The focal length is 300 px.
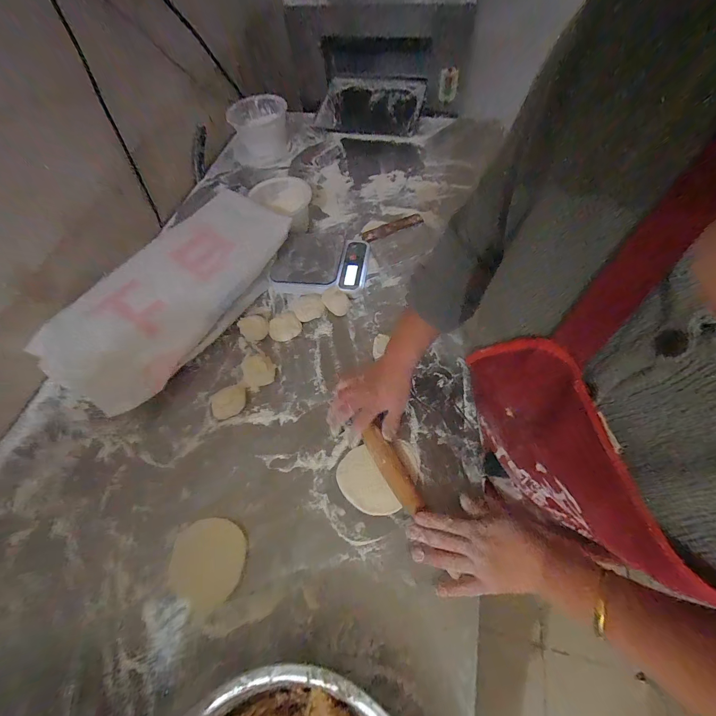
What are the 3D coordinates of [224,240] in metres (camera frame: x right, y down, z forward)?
(-0.258, -0.227, 0.590)

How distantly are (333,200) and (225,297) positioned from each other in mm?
369

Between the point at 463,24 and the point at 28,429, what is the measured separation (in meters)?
1.270

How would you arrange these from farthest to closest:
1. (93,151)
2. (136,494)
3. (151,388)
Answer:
(93,151)
(151,388)
(136,494)

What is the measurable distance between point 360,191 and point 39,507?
33.74 inches

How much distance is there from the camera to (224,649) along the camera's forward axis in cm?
37.2

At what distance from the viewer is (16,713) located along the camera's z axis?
35.8 centimetres

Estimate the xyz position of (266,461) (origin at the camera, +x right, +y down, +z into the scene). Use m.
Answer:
(-0.143, 0.162, 0.478)

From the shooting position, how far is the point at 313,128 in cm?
92.3

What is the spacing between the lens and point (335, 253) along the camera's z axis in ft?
2.096

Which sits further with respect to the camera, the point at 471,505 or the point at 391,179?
the point at 391,179

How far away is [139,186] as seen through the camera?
0.719 metres

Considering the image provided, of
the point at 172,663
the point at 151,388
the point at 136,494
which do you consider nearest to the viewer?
the point at 172,663

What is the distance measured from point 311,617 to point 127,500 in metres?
0.320

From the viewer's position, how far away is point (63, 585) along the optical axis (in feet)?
1.369

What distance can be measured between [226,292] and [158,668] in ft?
1.795

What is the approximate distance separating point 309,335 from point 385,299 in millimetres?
167

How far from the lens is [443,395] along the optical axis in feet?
1.661

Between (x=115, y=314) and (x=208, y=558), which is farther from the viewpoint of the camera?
(x=115, y=314)

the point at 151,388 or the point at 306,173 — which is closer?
the point at 151,388

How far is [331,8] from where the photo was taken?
72.4 cm

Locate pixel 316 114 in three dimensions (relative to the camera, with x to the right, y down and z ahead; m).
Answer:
(-0.126, -0.734, 0.919)

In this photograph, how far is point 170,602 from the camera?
40.0 centimetres
